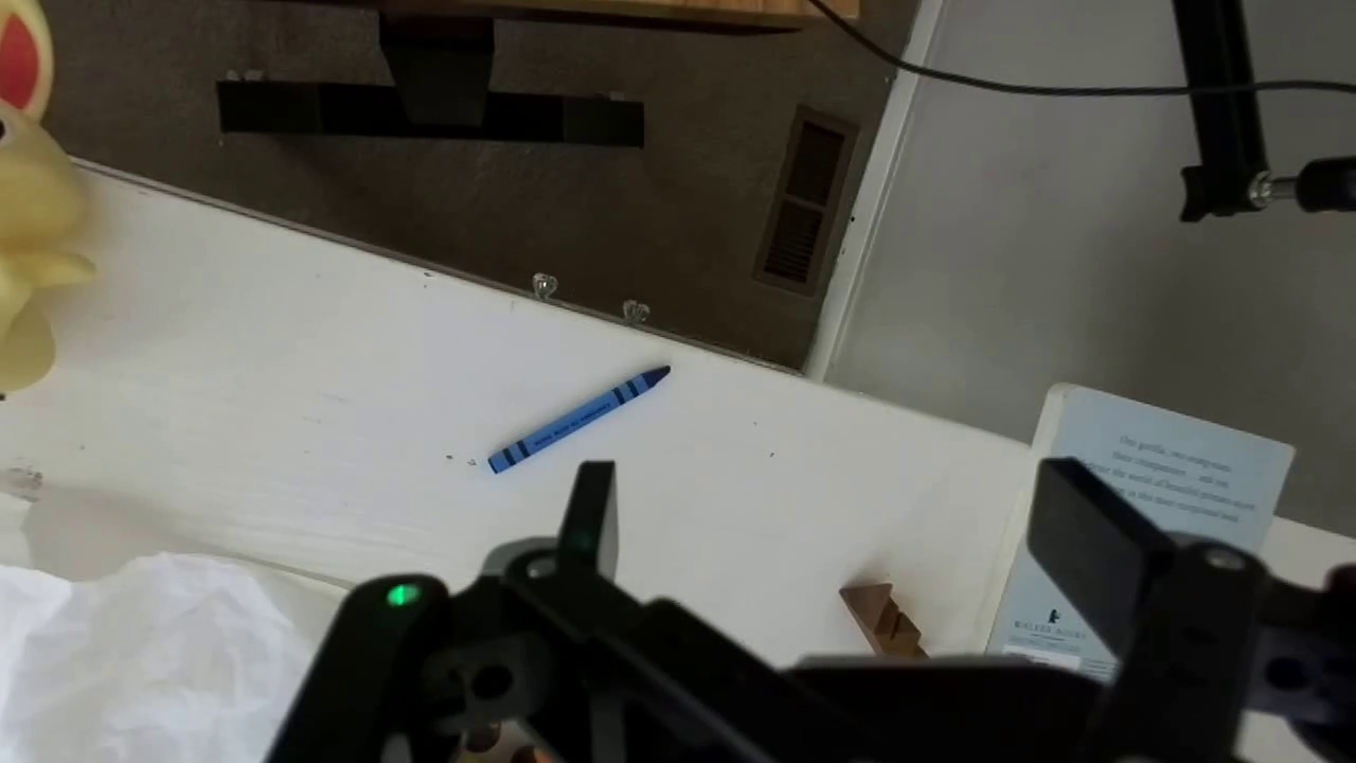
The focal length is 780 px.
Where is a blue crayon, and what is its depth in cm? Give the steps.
Pixel: (577, 420)
Edge pixels: (489, 467), (669, 367)
Size in the image = sqrt((669 - 489)**2 + (467 - 367)**2) = 206 px
Physical size ~ 8.6 cm
Depth = focal length * physical size / size in the image = 780 * 8.6 / 206 = 32.6 cm
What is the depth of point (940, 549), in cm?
39.3
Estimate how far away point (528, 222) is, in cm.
131.9
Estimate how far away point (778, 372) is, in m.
0.35
